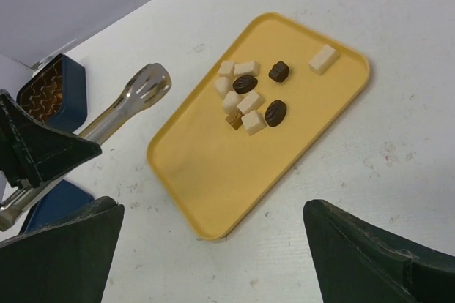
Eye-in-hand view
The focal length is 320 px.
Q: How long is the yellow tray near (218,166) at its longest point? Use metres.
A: 0.309 metres
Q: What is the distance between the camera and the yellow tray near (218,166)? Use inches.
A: 17.8 inches
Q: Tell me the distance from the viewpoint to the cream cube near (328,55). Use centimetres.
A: 39.7 centimetres
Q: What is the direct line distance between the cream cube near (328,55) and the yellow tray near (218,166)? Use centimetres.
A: 20.4 centimetres
